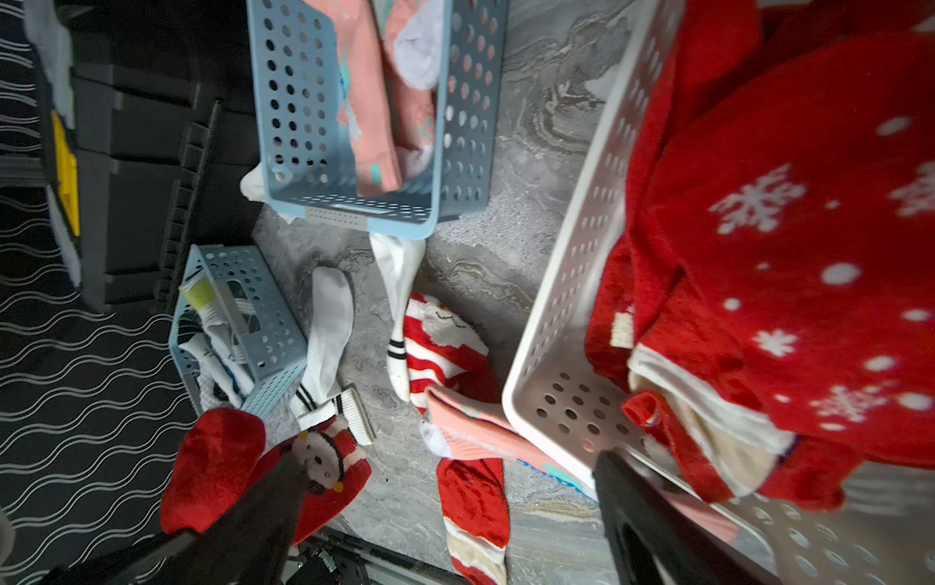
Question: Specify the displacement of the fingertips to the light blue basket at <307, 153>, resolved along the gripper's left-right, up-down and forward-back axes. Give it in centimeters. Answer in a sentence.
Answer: Expressed in the hand's own frame, the displacement to the light blue basket at <307, 153> is 15.3 centimeters left, 5.2 centimeters up and 29.2 centimeters forward.

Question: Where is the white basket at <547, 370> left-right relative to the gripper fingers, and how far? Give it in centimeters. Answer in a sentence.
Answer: The side-to-side move that centers the gripper on the white basket at <547, 370> is 6.5 centimeters right.

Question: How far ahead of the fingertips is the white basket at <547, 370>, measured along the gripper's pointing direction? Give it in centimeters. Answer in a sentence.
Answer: In the pointing direction, the distance still to close between the jaws and the white basket at <547, 370> is 12.3 centimeters.

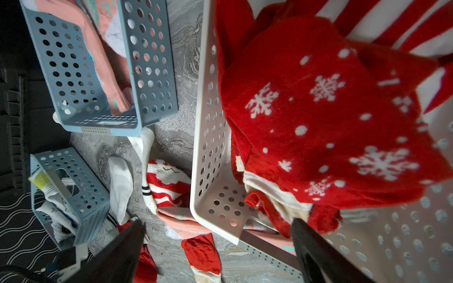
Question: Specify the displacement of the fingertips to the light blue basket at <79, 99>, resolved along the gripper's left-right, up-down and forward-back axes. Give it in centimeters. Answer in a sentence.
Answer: Expressed in the hand's own frame, the displacement to the light blue basket at <79, 99> is 26.6 centimeters left, 1.6 centimeters up and 23.2 centimeters forward.

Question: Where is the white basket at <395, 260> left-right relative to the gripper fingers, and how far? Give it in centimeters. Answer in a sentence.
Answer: The side-to-side move that centers the gripper on the white basket at <395, 260> is 16.1 centimeters right.

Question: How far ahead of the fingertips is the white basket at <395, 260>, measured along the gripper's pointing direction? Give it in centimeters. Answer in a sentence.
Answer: In the pointing direction, the distance still to close between the jaws and the white basket at <395, 260> is 2.2 centimeters.

